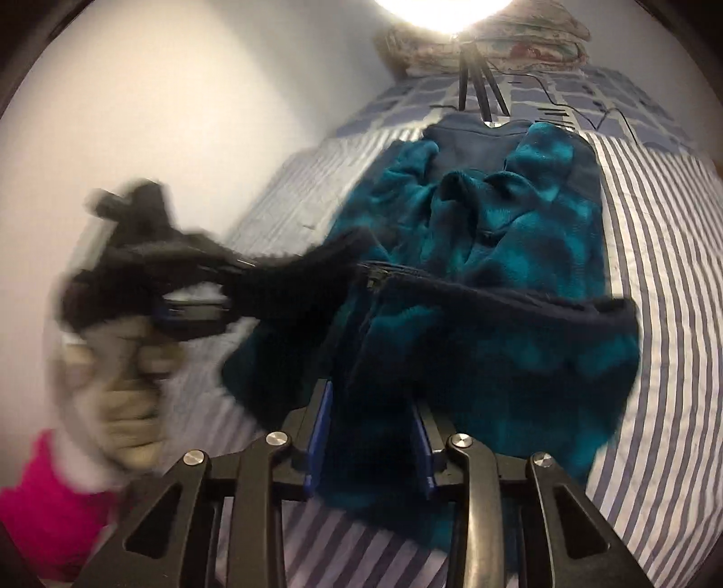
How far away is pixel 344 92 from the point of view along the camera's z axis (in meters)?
0.686

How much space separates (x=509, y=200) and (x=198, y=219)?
1.879 feet

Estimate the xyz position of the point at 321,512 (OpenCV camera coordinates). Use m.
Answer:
(-0.029, 0.152, 0.172)

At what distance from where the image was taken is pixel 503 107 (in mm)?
398

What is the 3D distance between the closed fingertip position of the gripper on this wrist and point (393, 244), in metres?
0.164

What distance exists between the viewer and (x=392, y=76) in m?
0.819

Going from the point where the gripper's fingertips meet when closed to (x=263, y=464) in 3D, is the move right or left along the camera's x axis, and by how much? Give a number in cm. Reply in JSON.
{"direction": "left", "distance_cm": 2.8}

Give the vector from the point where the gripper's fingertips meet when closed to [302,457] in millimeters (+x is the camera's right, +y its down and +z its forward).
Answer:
(-18, 6, -57)

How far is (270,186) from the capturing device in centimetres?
55.0

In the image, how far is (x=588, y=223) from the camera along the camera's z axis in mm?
167

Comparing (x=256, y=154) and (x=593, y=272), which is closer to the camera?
(x=593, y=272)

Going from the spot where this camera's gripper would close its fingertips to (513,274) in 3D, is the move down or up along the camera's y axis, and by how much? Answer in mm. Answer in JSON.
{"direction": "up", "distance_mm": 64}

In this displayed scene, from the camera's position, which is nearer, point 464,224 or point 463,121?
point 464,224

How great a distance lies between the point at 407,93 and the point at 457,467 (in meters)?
0.963

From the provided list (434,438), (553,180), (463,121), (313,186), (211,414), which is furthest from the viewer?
(313,186)

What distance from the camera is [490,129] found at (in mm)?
325

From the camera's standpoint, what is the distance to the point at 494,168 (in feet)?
0.938

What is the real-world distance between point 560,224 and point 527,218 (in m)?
0.031

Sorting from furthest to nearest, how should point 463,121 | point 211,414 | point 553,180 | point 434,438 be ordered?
point 463,121, point 211,414, point 553,180, point 434,438

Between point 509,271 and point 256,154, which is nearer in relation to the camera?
point 509,271

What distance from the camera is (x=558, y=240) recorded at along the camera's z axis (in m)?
0.174

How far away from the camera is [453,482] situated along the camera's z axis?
64 millimetres

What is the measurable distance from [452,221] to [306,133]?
2.049ft

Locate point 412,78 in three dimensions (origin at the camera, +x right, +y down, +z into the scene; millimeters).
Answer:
(214, -941, 809)

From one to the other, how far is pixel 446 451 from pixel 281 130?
0.758 metres

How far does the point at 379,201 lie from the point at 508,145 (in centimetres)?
21.3

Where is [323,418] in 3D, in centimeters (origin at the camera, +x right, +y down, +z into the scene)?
(-1.3, 3.7, 9.3)
